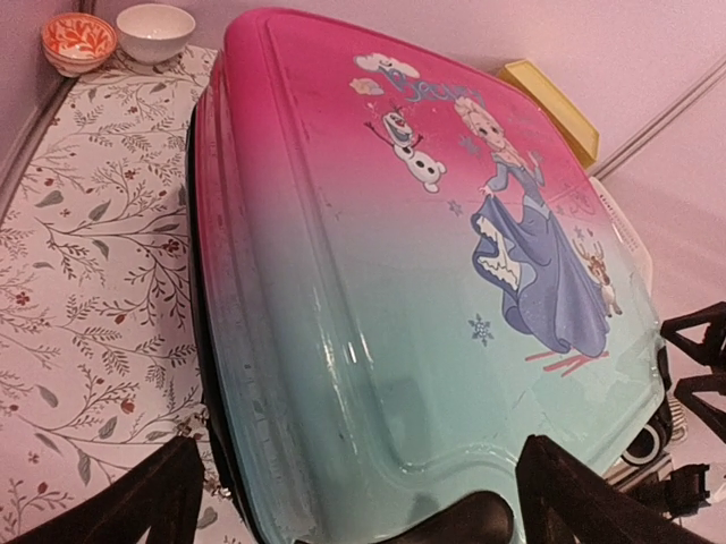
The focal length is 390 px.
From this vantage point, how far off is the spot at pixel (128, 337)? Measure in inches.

It's 11.8 in away.

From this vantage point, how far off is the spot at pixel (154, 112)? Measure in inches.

It's 16.9 in away.

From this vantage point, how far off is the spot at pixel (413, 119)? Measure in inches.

It's 9.2 in away.

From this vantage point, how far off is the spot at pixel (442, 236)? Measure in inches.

It's 7.4 in away.

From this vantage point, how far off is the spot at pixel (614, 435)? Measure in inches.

It's 7.4 in away.

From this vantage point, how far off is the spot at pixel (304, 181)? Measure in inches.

It's 6.4 in away.

